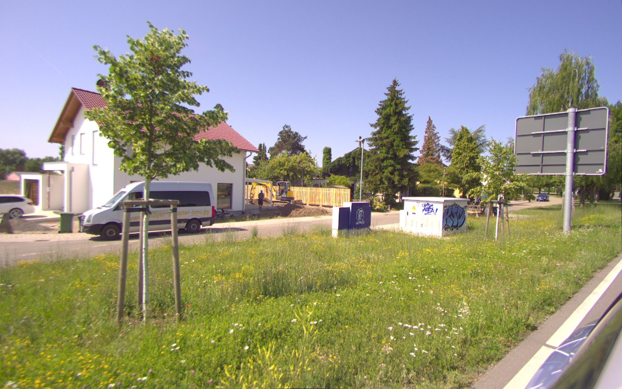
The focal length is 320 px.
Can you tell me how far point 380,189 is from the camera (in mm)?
34375

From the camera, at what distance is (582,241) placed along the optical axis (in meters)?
8.14

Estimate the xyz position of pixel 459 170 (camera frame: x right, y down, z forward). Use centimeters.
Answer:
(2233, -282, 4711)

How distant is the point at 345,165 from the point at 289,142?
72.6 ft

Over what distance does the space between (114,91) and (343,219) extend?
38.3 feet

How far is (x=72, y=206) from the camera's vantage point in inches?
834

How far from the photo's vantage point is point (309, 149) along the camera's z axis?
37.8m

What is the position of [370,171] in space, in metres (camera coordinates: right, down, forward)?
(6.84, -1.98, 34.41)

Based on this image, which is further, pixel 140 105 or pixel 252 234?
pixel 252 234

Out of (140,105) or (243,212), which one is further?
(243,212)

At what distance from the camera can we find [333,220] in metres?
14.9

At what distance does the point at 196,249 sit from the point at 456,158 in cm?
4573

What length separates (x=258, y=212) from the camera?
85.0ft

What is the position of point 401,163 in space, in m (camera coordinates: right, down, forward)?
(10.05, -2.81, 34.15)

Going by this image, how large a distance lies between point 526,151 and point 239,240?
1281 cm

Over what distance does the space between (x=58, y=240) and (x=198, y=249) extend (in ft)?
25.0

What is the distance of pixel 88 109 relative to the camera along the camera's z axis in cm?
442

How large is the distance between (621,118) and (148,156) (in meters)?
55.2

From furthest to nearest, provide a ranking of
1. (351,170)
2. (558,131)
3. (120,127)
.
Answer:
(351,170), (558,131), (120,127)

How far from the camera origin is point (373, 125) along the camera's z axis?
35.3 metres

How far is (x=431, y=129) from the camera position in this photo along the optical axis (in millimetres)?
50085

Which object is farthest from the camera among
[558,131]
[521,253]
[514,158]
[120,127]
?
[558,131]

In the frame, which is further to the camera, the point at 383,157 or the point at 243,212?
the point at 383,157
